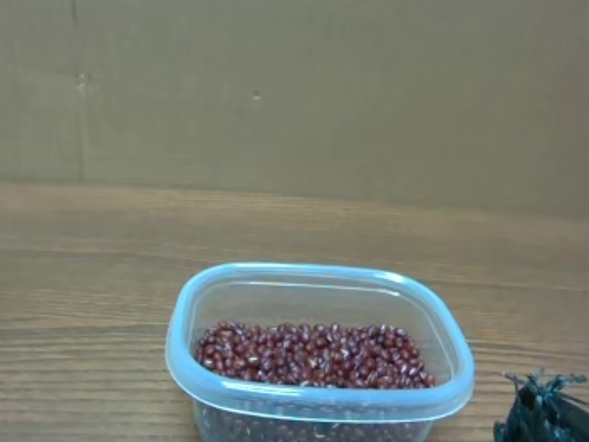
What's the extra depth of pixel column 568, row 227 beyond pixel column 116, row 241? 0.129m
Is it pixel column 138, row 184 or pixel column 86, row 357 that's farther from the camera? Pixel column 138, row 184
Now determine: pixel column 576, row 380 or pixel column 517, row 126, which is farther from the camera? Pixel column 517, row 126
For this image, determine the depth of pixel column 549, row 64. 0.596m
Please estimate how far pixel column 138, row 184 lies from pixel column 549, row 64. 0.467m
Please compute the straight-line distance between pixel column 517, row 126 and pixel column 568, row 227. 0.125m
